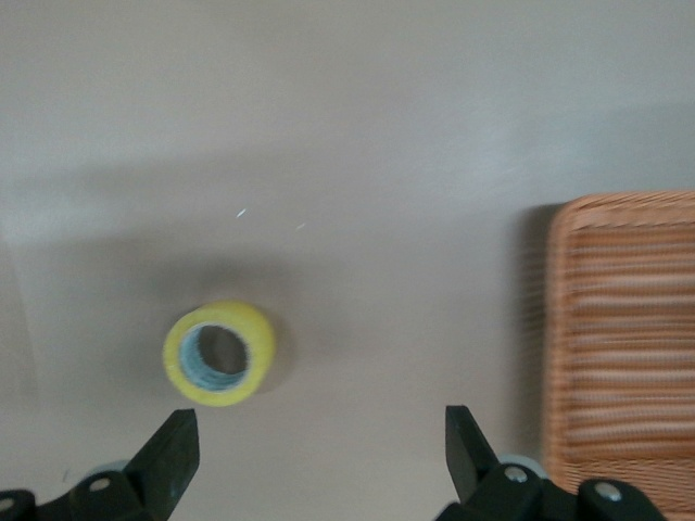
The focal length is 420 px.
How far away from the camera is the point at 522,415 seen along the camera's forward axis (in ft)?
1.533

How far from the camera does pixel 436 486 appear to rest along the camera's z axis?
47.9cm

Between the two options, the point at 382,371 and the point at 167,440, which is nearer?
the point at 167,440

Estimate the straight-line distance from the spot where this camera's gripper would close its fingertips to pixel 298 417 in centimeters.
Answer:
34.3

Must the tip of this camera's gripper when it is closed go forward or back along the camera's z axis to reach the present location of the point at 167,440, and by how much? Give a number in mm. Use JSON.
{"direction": "back", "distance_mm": 38}

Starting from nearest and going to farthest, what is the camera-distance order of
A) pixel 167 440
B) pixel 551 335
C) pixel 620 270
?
pixel 167 440 → pixel 551 335 → pixel 620 270

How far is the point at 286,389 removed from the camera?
47.8 centimetres

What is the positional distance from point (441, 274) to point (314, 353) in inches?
6.57

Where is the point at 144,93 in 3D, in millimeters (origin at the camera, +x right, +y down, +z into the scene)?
(-214, -176, 435)

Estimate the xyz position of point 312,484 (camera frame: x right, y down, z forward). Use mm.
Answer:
(-44, 259, 486)

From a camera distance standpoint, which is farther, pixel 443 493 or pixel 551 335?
pixel 443 493

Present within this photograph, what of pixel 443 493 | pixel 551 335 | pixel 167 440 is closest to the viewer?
pixel 167 440

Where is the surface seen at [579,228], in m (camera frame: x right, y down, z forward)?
(0.241, -0.036, 0.440)

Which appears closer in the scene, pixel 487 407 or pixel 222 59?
pixel 222 59

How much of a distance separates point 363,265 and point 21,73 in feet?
1.348

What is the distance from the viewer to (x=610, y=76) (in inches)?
16.97

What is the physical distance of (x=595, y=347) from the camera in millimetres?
453

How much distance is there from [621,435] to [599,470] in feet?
0.150

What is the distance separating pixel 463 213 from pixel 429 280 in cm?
8.1

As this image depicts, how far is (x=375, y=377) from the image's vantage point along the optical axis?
18.71 inches

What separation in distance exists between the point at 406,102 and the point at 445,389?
31.6cm

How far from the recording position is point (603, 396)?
45.8 centimetres

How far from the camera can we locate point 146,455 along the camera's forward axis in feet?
0.385

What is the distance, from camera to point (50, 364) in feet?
1.552

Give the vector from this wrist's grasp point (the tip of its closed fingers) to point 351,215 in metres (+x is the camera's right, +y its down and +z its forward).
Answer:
(0.012, -0.110, 0.292)

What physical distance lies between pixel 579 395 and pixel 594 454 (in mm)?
71

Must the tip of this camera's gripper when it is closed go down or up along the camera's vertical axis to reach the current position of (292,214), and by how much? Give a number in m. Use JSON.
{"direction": "up", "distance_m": 0.112}
